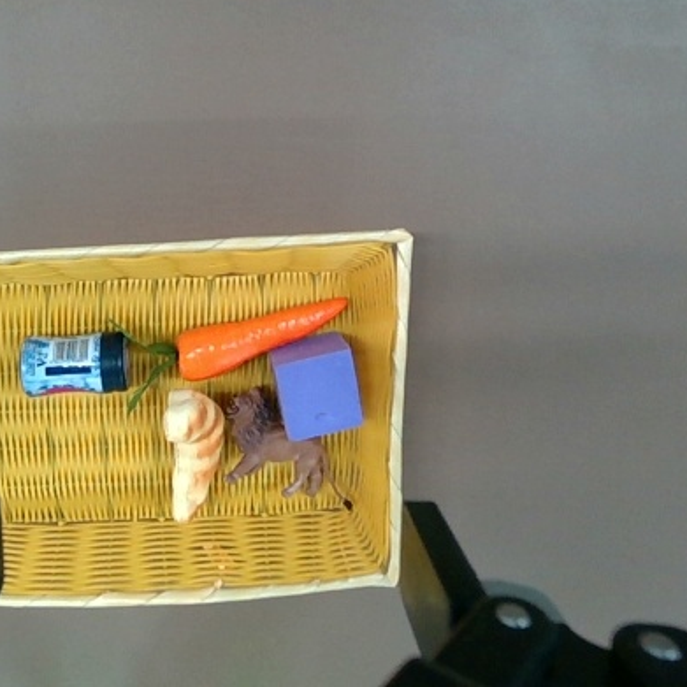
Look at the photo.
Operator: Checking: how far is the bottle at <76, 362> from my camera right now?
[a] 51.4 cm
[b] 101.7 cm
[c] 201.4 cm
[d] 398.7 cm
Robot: [a]
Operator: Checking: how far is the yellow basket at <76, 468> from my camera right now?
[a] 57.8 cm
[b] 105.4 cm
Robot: [a]
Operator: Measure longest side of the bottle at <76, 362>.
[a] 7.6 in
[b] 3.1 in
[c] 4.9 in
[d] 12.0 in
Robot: [b]
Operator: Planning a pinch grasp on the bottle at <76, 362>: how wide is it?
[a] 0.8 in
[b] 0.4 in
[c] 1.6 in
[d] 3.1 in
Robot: [c]
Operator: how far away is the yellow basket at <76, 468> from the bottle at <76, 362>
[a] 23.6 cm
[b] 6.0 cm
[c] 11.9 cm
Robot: [c]
